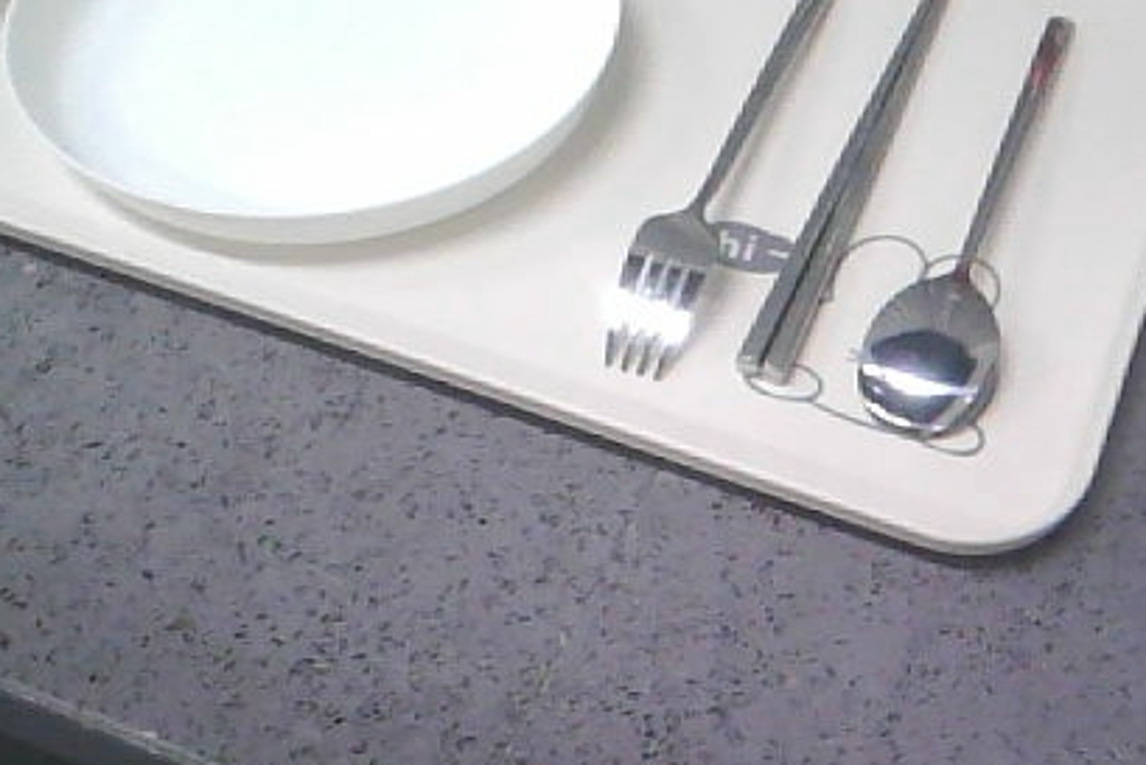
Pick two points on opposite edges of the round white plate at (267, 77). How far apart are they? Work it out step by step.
Physical size ≈ 17.3 cm
Opposite edges: (9, 77), (598, 77)
Size in pixels = 598 - 9 = 589 px
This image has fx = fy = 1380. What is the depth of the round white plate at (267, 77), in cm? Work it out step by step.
Depth = focal length * physical size / size in pixels = 1380 * 17.3 / 589 = 40.5 cm
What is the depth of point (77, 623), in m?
0.333
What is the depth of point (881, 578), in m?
0.347
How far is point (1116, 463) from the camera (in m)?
0.367
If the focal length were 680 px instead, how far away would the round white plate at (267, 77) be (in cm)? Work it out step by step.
Depth = focal length * physical size / size in pixels = 680 * 17.3 / 589 = 20.0 cm
